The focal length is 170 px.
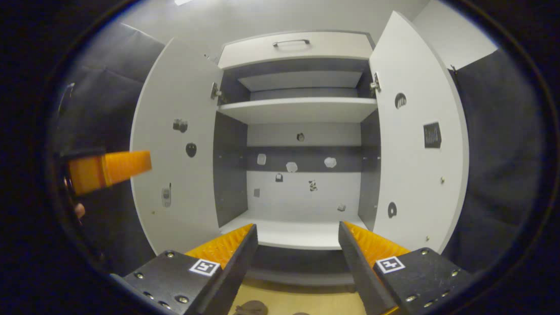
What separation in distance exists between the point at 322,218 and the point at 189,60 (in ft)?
2.589

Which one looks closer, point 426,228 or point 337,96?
point 426,228

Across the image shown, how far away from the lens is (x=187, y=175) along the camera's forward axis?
0.343m

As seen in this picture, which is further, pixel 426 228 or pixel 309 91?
pixel 309 91

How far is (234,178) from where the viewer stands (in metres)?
0.603

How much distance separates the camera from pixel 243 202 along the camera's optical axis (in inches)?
26.60

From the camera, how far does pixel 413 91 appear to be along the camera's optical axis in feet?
0.599

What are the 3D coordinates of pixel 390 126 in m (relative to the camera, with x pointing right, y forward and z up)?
(0.239, 0.289, 0.079)

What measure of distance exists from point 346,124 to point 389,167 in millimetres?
366

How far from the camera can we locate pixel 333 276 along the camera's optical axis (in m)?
0.472

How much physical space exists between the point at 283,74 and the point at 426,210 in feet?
1.883

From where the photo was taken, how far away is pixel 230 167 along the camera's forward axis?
1.862 ft

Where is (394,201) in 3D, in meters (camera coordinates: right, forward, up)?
(0.231, 0.261, -0.104)

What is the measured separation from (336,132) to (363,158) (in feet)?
0.534

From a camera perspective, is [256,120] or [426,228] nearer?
[426,228]

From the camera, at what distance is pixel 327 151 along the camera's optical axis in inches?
25.42

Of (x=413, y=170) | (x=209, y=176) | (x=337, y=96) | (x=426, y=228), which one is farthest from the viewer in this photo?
(x=337, y=96)

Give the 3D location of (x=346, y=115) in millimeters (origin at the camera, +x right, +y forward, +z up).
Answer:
(213, 482, 157)

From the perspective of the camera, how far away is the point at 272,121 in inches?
25.62

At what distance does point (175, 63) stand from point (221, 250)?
1.282 ft

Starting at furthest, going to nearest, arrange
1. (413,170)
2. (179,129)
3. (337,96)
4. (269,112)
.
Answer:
(337,96), (269,112), (179,129), (413,170)

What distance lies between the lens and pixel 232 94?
524mm

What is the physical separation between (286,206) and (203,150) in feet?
1.492
